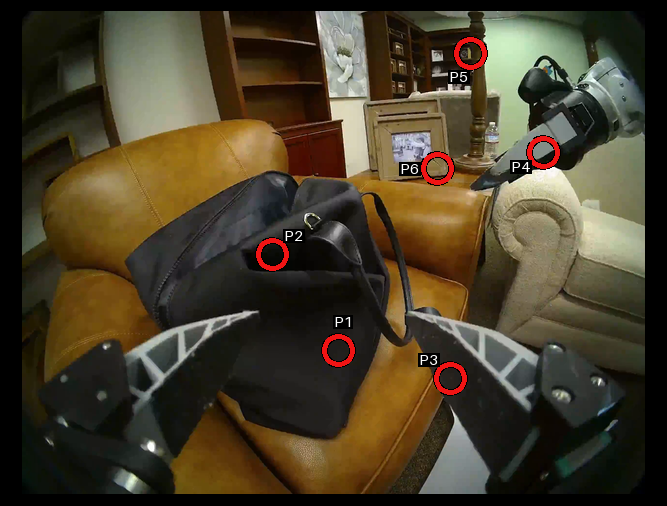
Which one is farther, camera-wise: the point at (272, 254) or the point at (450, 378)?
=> The point at (272, 254)
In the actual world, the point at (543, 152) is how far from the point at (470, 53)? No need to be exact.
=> About 474 centimeters
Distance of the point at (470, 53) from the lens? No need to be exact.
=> About 314 centimeters
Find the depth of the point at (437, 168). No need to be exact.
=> About 92 centimeters
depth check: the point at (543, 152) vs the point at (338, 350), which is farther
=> The point at (338, 350)
